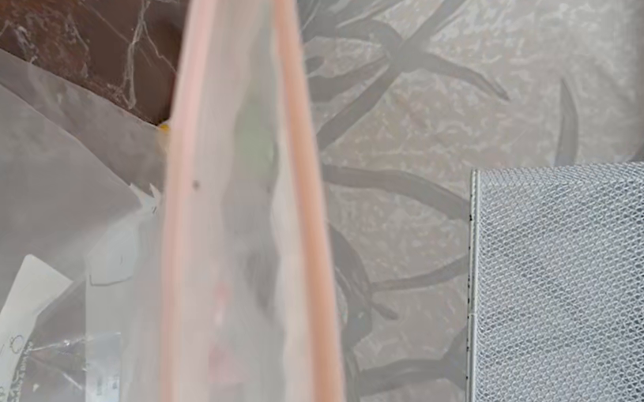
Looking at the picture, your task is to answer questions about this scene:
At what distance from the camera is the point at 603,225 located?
22.68 inches

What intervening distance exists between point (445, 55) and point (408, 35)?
1.88 inches

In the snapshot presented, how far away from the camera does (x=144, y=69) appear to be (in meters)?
0.373

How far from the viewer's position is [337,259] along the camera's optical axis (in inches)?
26.30

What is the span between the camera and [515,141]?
2.078ft

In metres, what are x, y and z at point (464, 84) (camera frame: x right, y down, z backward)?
(0.142, -0.115, -0.653)

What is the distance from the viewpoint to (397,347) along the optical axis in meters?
0.639

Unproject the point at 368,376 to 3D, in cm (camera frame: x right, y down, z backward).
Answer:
(4.8, 19.4, -64.3)

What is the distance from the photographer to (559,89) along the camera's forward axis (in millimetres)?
628

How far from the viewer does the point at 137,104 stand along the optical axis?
366 millimetres

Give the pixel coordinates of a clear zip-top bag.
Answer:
[238,236]

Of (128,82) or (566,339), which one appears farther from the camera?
(566,339)

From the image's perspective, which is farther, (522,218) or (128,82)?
(522,218)

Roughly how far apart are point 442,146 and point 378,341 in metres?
0.218

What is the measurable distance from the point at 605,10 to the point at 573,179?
0.577ft

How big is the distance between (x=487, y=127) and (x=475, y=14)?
11.7 centimetres

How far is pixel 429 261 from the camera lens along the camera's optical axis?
2.107 feet
